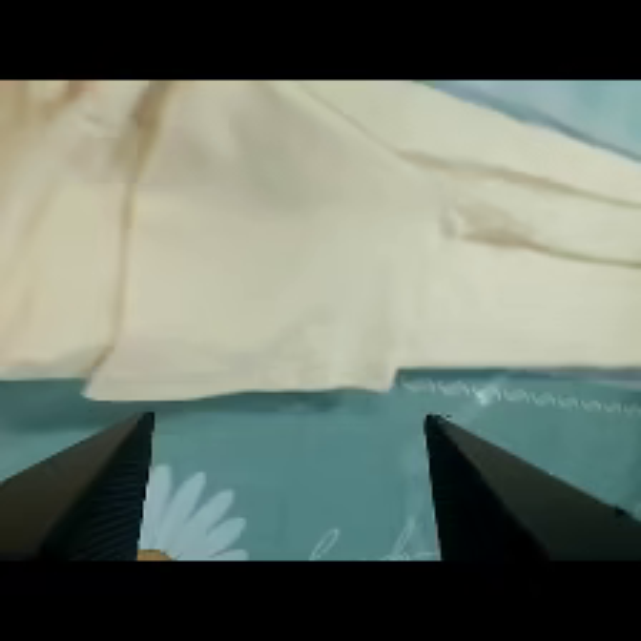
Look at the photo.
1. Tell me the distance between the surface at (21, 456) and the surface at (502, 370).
31.2 cm
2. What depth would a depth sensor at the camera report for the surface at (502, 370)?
46.4 cm
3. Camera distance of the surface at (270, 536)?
36.0 cm
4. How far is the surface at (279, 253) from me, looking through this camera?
34.1 cm
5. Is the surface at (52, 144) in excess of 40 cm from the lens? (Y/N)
N
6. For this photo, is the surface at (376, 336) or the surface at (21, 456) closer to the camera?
The surface at (21, 456)
